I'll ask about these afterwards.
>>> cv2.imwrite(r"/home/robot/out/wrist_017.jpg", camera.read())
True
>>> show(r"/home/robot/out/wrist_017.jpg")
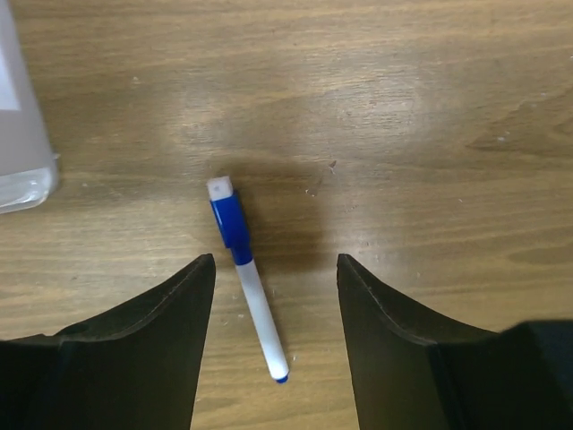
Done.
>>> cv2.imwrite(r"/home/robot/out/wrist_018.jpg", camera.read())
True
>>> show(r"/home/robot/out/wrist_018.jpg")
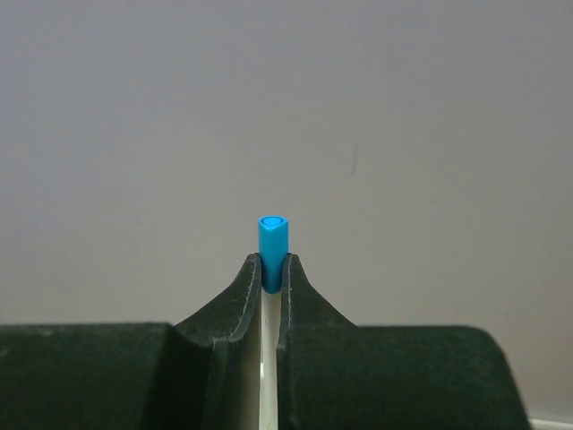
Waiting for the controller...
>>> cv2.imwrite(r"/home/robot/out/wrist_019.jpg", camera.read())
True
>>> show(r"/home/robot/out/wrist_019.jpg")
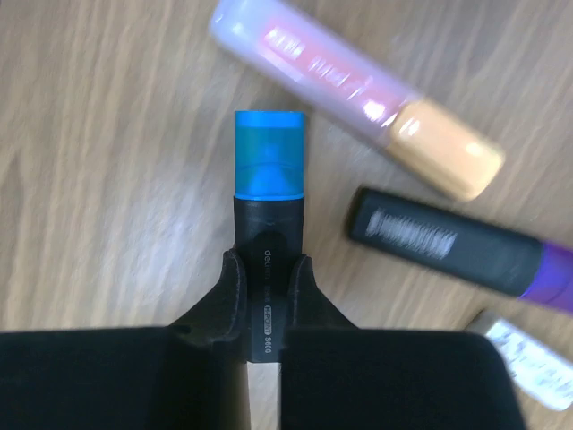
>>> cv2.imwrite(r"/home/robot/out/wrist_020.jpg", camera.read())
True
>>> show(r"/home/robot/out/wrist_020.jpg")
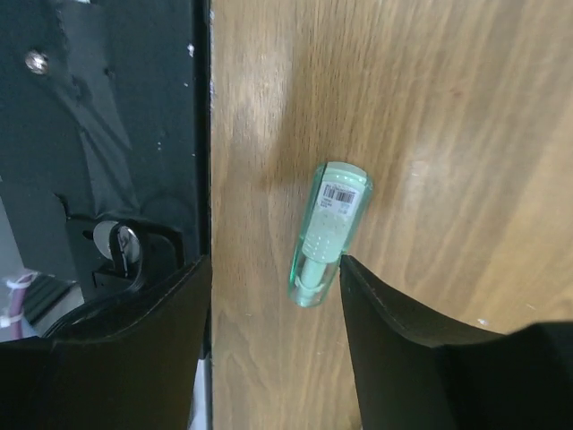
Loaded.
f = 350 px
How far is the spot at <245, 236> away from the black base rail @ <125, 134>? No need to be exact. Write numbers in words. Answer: three inches
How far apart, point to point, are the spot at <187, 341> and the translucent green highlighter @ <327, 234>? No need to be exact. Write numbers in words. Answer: three inches
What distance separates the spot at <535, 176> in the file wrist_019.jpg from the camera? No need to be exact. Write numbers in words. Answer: six inches
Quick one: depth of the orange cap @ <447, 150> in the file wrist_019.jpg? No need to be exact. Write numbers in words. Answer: five inches
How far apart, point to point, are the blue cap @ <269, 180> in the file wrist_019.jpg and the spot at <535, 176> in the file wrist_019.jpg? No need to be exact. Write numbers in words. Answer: four inches
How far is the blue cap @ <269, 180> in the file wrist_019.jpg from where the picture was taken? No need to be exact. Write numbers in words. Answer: five inches
